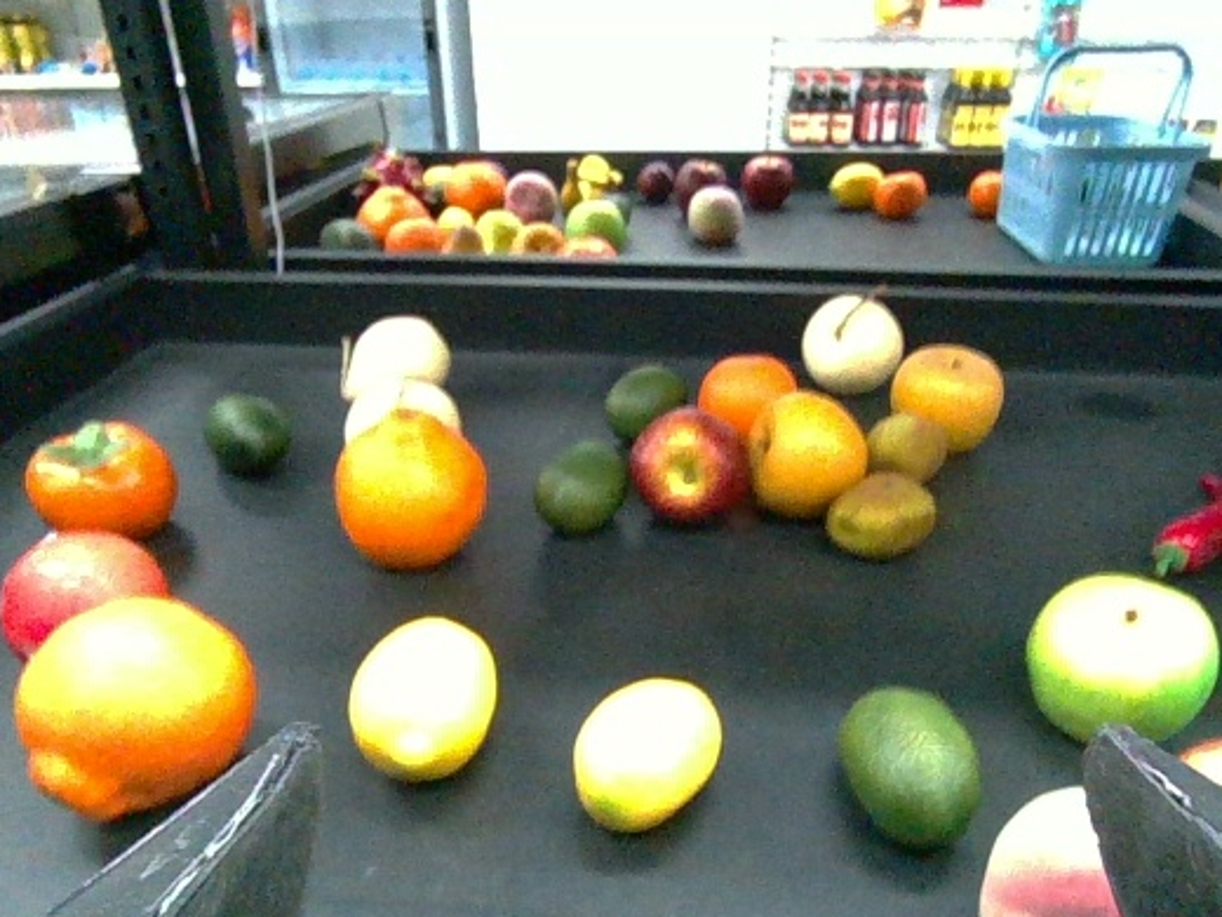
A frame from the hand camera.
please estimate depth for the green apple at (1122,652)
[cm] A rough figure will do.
44

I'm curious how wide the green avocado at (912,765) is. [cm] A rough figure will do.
7

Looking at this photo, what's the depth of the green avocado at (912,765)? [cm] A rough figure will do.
40

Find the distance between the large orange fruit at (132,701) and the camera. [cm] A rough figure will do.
40

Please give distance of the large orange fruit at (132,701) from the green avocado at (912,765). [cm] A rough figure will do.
34

